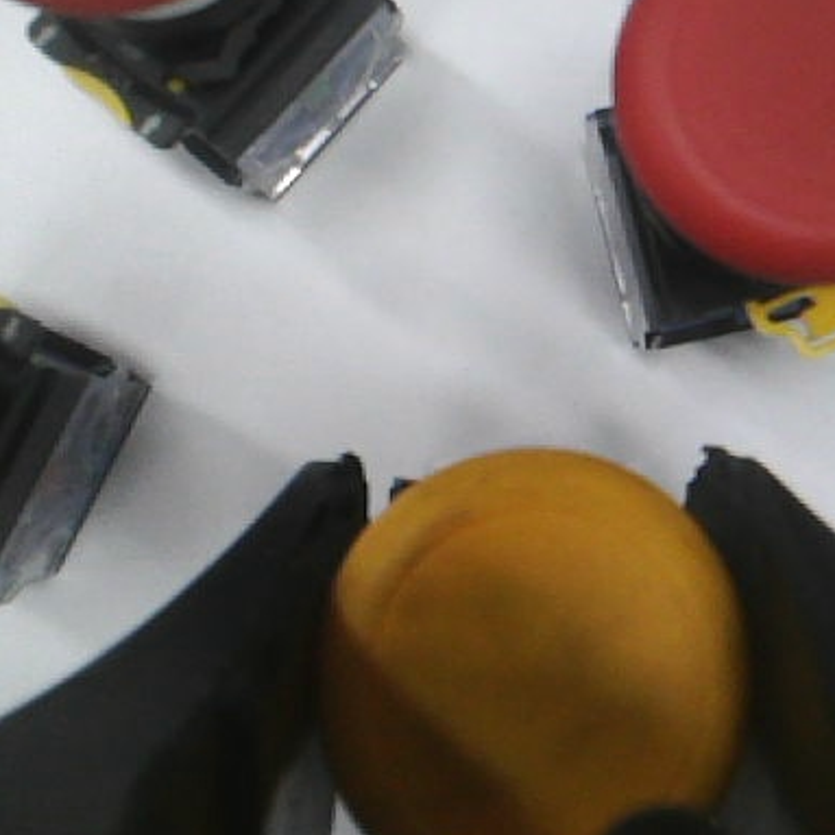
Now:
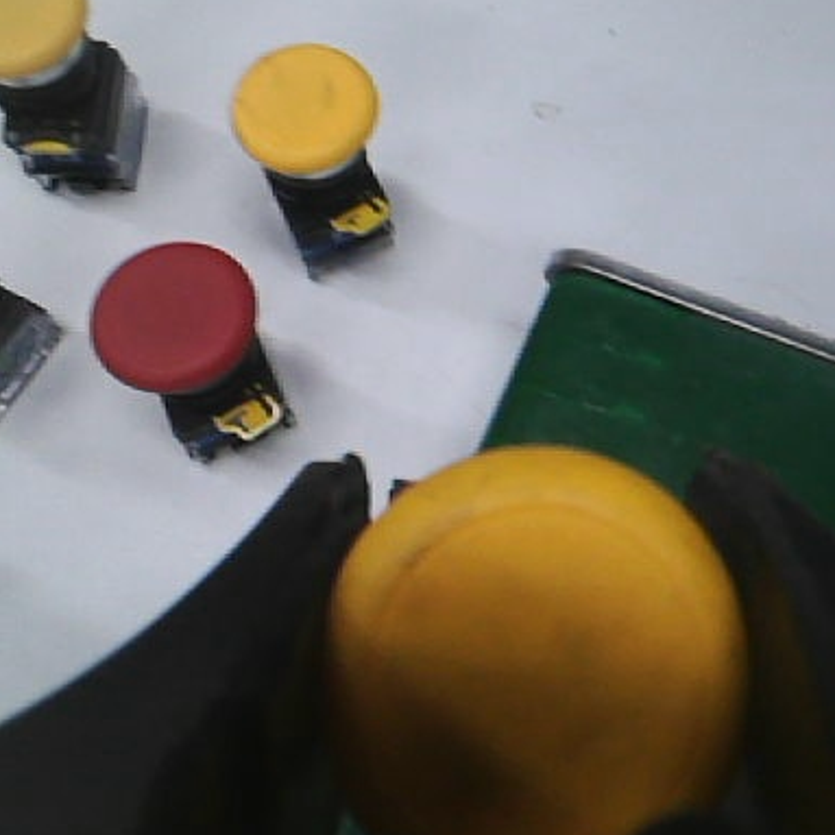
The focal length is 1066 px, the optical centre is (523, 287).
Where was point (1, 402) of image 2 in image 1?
[295, 164]
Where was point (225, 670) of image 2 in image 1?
on the gripper
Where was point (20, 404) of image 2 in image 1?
[323, 171]
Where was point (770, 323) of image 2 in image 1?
out of view
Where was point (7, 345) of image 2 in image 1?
[331, 63]
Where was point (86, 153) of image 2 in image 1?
out of view
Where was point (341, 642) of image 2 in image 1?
on the gripper
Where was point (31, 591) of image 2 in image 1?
hidden
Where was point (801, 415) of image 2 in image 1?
out of view
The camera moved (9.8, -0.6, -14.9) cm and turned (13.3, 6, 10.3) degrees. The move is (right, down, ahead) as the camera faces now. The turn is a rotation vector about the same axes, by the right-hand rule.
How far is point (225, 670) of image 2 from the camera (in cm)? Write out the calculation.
In image 1: it moves with the camera, so can't triangulate
Depth ~ 7.7 cm
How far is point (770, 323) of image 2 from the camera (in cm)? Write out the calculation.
In image 1: out of view, so can't triangulate
Depth ~ 26.3 cm
